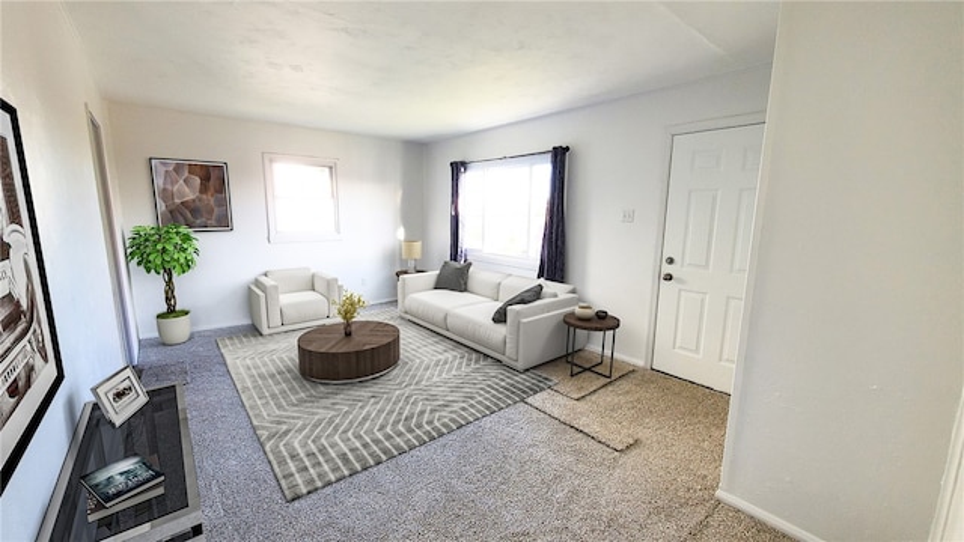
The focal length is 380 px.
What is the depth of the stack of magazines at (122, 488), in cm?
113.0
